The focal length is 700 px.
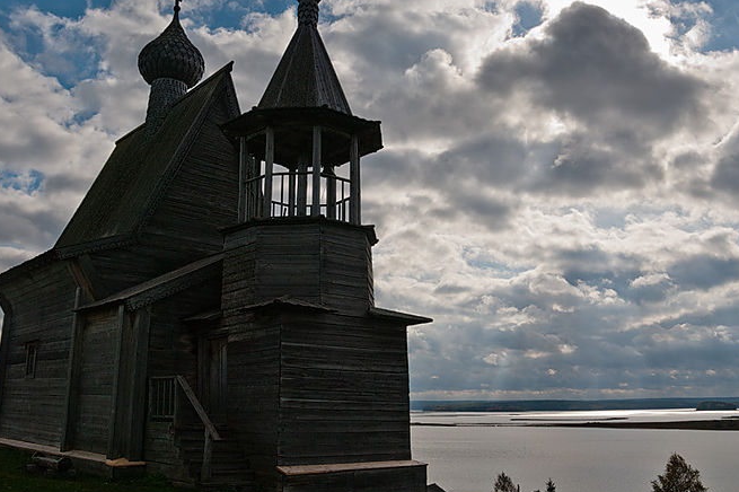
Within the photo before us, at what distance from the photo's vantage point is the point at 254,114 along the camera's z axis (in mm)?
18195

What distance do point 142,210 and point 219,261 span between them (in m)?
3.93

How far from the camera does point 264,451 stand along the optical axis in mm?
16070

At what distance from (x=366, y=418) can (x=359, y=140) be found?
289 inches

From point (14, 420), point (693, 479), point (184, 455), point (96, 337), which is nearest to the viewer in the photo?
point (184, 455)

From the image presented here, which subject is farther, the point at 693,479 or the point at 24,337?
the point at 693,479

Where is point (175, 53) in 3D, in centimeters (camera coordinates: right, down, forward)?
(-850, -842, 3052)

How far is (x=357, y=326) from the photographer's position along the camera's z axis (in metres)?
17.5

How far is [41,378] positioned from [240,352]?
960 centimetres

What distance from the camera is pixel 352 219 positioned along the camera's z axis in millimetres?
18226

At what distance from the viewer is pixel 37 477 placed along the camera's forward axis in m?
18.1

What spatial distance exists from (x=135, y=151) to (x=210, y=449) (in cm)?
1608

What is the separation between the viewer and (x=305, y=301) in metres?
16.9

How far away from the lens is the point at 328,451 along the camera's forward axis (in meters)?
16.4

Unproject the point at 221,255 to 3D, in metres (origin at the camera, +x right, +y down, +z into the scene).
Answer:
(-4.23, 0.27, 20.21)

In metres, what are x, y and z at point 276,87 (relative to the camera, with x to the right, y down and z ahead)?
(-2.57, -4.39, 19.35)

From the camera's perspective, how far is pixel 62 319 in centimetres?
2224

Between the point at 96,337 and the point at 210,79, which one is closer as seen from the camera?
the point at 96,337

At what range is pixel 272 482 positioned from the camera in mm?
15698

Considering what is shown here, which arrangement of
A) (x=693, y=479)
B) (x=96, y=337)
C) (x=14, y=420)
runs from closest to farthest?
(x=96, y=337) → (x=14, y=420) → (x=693, y=479)

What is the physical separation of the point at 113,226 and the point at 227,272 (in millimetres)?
7400

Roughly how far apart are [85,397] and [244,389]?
5756mm
